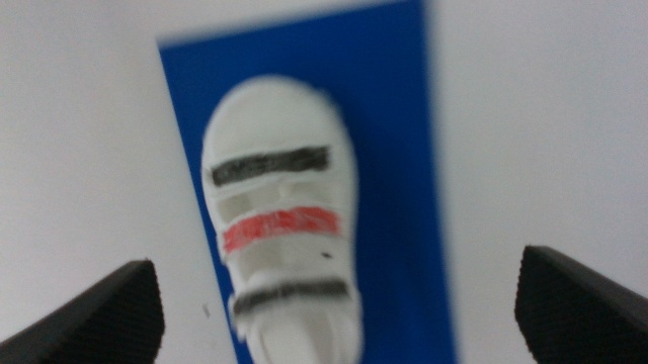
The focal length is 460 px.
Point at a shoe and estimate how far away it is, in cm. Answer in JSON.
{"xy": [278, 202], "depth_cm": 19.1}
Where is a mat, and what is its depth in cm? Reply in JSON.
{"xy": [406, 152], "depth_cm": 21.2}
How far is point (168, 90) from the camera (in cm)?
20.7
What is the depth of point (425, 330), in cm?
22.9
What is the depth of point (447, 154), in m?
0.213
